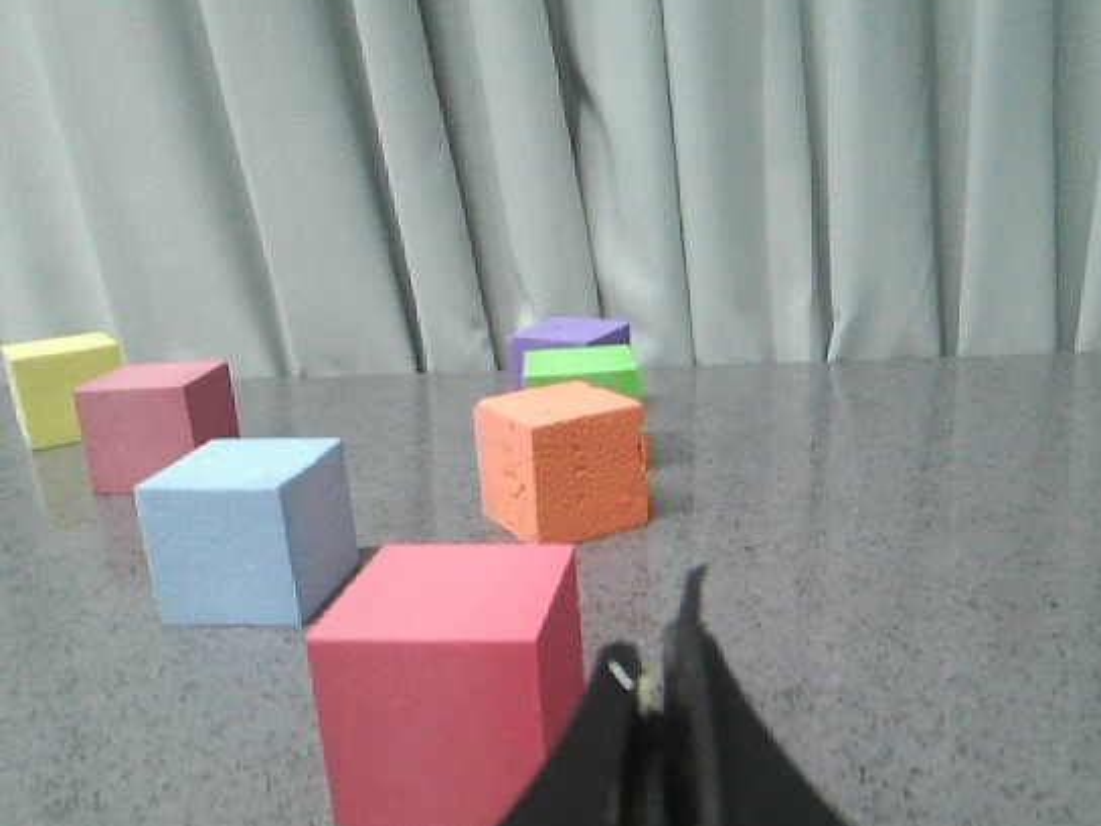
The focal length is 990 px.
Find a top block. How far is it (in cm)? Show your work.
Position in the image: (43, 367)
Endpoints: (58, 338), (74, 443)
Size in the image = √((74 − 58)² + (443 − 338)²) = 106 px
Real size ≈ 6.8 cm
Distance = focal length × real size ÷ size in the image = 990 × 6.8 ÷ 106 = 63.5 cm
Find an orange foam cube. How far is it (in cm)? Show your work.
Position in the image: (563, 446)
Endpoints: (481, 471), (646, 453)
Size in the image = √((646 − 481)² + (471 − 453)²) = 166 px
Real size ≈ 8.2 cm
Distance = focal length × real size ÷ size in the image = 990 × 8.2 ÷ 166 = 48.9 cm
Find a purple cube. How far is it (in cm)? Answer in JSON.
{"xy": [563, 331], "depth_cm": 64.1}
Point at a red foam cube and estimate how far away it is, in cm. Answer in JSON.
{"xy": [448, 665], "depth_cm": 25.9}
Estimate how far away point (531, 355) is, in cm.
57.1
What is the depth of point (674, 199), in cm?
75.1
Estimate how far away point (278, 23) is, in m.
0.714
